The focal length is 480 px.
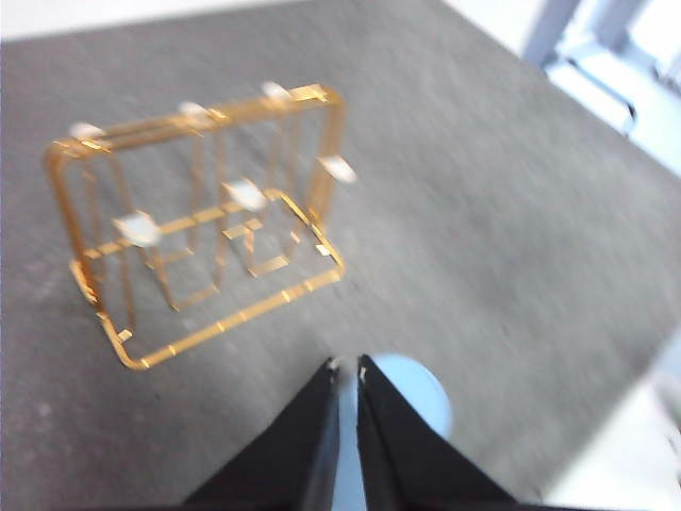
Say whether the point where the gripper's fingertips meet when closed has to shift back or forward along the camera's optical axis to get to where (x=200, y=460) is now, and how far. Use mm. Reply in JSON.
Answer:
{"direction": "forward", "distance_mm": 247}

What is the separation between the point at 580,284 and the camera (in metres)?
0.593

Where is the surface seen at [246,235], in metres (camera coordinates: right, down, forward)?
(-0.109, -0.022, 0.515)

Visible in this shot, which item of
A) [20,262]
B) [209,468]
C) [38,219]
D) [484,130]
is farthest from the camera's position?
[484,130]

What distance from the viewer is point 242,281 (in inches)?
18.89

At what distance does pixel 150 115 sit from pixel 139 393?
1.184 feet

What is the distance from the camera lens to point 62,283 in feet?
1.426

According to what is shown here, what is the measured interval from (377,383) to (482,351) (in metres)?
0.418

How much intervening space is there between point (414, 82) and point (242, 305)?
0.512m

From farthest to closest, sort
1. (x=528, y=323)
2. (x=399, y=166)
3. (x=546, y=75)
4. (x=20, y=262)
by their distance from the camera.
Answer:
(x=546, y=75)
(x=399, y=166)
(x=528, y=323)
(x=20, y=262)

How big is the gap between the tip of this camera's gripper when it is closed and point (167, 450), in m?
0.307

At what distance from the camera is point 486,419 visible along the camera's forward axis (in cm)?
44.9

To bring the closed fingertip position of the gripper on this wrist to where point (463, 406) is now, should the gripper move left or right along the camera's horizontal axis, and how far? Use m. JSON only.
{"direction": "right", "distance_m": 0.106}

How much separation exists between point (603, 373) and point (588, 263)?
0.524 ft

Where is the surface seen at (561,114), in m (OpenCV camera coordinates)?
(0.368, -0.246, 0.841)

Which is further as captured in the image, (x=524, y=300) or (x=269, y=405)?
(x=524, y=300)

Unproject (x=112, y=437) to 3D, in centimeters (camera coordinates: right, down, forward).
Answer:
(-17.8, 13.7, 36.7)

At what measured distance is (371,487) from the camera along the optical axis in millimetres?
102

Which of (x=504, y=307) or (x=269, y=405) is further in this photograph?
(x=504, y=307)

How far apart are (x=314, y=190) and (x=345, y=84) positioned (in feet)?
0.802

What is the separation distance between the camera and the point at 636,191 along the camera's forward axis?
0.750m

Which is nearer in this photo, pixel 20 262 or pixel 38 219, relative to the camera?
pixel 20 262

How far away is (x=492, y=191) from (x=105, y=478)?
0.548m

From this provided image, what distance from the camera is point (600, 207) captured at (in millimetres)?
702

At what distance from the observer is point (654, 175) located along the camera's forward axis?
792 mm

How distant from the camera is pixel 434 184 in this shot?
645 millimetres

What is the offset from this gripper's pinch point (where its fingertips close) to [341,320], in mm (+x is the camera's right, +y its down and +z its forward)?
(-8, 35, 355)
